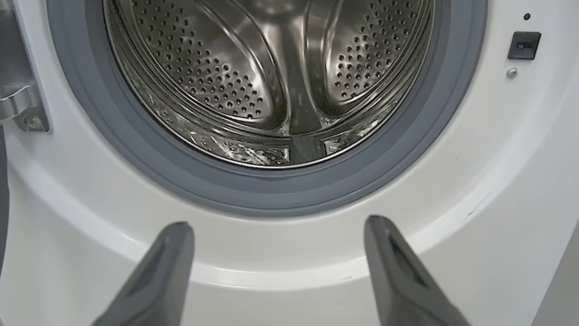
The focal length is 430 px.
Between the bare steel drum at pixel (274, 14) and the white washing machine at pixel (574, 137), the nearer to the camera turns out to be the white washing machine.
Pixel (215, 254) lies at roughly 43 cm from the camera.
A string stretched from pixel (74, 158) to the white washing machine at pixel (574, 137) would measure 42 cm.
